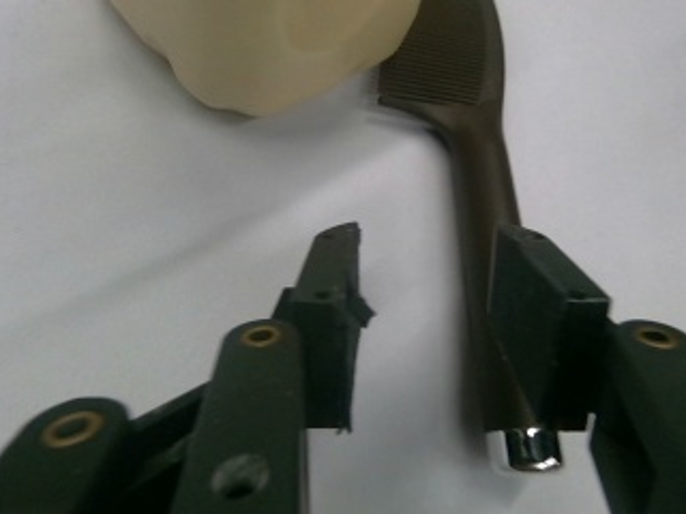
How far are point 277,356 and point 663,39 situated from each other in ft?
0.936

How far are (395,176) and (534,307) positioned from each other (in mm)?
83

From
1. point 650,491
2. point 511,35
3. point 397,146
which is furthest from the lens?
point 511,35

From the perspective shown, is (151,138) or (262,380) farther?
(151,138)

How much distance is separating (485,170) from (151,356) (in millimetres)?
109

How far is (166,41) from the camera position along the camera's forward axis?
12.2 centimetres

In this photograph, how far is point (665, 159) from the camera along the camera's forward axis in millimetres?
200

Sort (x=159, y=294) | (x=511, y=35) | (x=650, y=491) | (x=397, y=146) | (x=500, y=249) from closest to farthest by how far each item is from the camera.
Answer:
(x=650, y=491), (x=500, y=249), (x=159, y=294), (x=397, y=146), (x=511, y=35)

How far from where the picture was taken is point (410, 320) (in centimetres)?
13.4

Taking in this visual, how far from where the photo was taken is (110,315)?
11.3cm

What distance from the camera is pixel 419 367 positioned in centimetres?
12.9

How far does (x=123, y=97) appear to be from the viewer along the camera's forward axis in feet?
0.443

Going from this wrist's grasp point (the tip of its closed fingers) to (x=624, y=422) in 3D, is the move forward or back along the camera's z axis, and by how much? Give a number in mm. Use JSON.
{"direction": "back", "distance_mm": 47}

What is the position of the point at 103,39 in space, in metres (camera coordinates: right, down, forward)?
(-0.069, -0.063, 0.140)

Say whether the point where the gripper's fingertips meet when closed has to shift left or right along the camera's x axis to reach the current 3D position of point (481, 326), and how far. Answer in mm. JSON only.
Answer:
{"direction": "right", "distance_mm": 19}

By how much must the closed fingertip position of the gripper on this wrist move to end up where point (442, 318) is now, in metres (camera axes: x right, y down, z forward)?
(0.011, 0.016, 0.026)

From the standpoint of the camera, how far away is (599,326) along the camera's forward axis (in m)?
0.069

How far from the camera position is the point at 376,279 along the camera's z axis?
0.136 meters

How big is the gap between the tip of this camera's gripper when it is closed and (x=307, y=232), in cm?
3.9

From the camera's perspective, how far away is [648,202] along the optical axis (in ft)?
0.607

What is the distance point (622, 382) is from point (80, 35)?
16.0cm

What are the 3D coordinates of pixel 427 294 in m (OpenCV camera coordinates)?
(0.026, 0.011, 0.139)

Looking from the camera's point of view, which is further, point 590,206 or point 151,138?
point 590,206

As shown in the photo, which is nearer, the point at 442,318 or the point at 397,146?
the point at 442,318

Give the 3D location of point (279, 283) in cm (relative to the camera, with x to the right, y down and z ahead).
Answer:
(-1.7, 0.7, 12.7)

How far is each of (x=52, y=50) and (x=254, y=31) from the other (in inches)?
2.65

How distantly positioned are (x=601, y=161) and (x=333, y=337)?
6.52 inches
